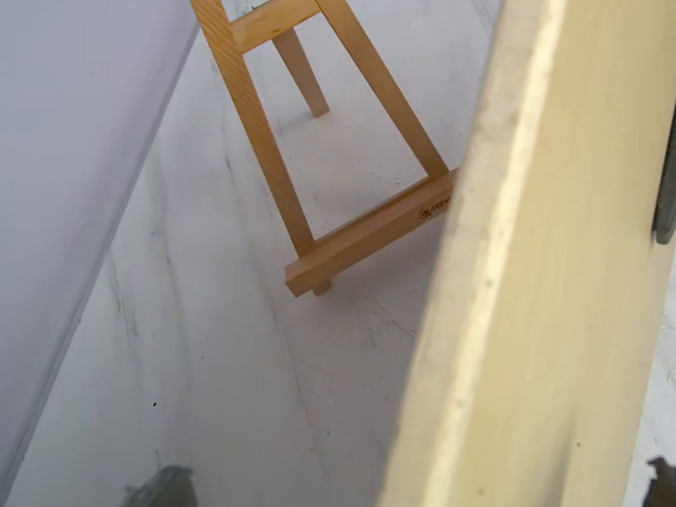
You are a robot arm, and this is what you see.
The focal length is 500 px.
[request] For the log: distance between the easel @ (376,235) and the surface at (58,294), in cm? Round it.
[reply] 36
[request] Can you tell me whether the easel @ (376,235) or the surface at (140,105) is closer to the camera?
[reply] easel @ (376,235)
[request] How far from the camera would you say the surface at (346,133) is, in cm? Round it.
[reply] 57
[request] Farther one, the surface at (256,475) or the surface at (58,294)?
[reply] surface at (58,294)
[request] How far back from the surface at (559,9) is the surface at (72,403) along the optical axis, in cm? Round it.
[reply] 50
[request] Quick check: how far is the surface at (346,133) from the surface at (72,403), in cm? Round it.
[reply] 37
